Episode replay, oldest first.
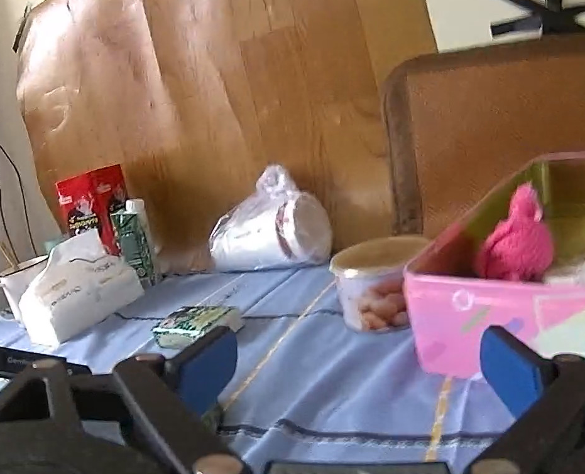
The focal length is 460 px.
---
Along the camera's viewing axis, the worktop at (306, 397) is 11.2 in out.
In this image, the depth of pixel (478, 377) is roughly 10.0 in.
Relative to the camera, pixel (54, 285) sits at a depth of 20.3 in.
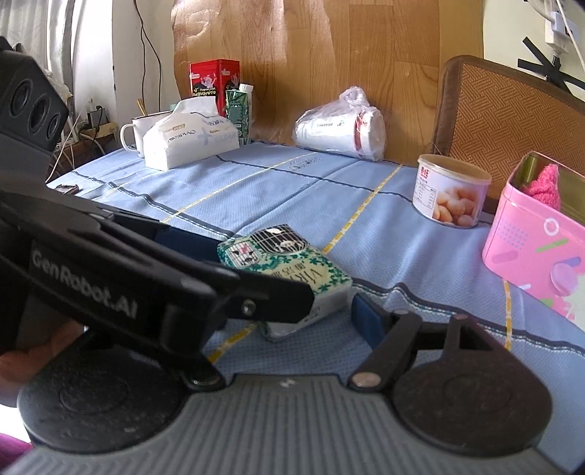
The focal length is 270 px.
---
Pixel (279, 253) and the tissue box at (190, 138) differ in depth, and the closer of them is pixel (279, 253).
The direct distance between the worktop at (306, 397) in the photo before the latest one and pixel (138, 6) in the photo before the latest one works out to 25.2 in.
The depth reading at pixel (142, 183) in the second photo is 13.2 in.
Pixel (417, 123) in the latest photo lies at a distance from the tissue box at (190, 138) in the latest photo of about 15.8 in.
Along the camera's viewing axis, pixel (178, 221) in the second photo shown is 9.7 in out.
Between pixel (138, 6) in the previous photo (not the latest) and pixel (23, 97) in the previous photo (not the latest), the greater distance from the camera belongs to pixel (23, 97) in the previous photo (not the latest).
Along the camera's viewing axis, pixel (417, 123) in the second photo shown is 17.3 in out.
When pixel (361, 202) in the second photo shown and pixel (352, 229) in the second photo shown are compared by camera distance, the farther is pixel (361, 202) in the second photo shown.
